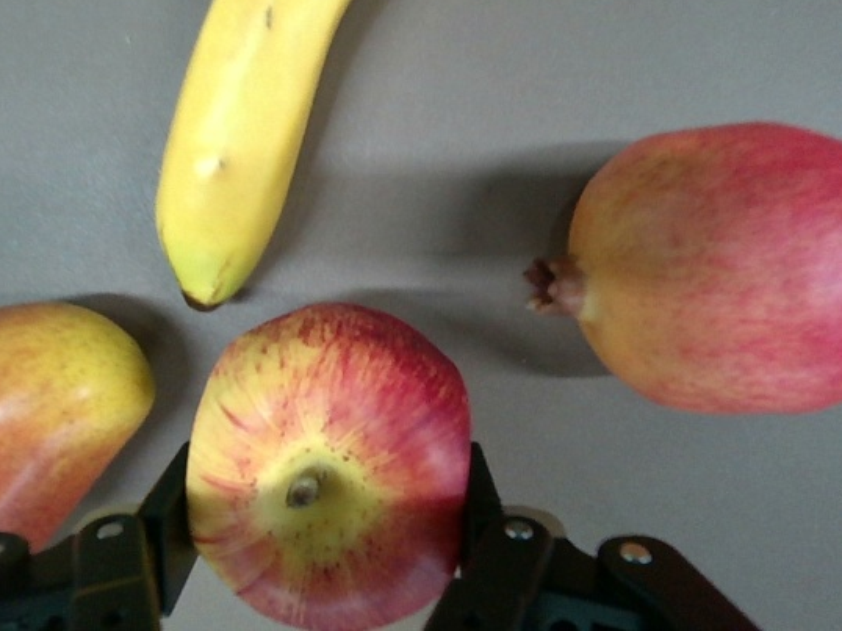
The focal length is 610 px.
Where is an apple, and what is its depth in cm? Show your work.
Pixel: (329, 462)
Edge pixels: (190, 453), (467, 482)
Span in the image = √((467 - 190)² + (482 - 453)²) = 279 px
Physical span ≈ 6.0 cm
Distance = focal length × physical span / span in the image = 610 × 6.0 / 279 = 13.1 cm
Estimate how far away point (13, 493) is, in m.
0.154
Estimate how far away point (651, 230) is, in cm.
13.5
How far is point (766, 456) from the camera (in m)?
0.196
